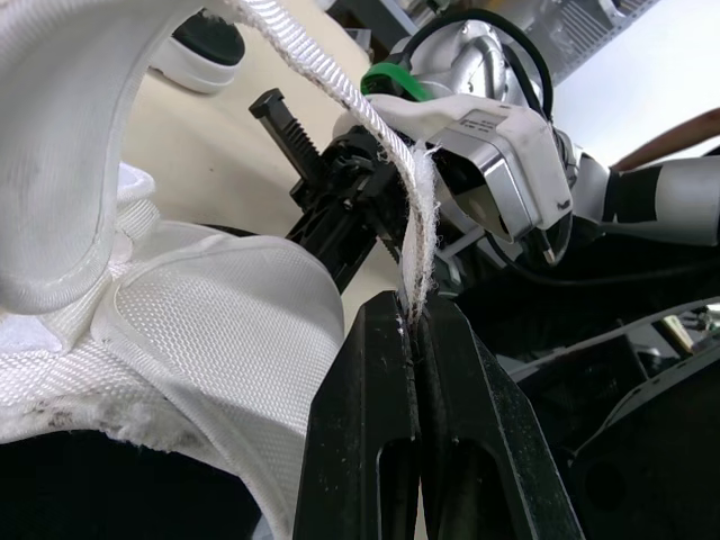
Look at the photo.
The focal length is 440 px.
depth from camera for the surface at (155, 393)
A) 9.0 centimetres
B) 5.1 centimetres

A)

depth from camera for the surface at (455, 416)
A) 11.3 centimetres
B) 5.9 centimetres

B)

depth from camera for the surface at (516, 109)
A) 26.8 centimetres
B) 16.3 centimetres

B)

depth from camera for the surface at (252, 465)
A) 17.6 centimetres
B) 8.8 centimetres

B)

